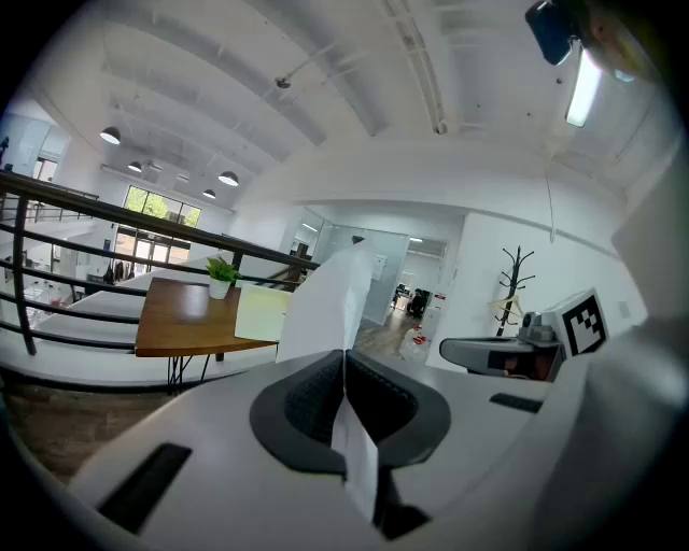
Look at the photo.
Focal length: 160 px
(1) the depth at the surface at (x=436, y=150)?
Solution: Approx. 186 cm.
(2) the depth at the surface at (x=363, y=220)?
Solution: Approx. 460 cm.
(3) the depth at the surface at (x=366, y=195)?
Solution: Approx. 240 cm.
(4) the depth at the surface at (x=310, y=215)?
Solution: Approx. 466 cm.
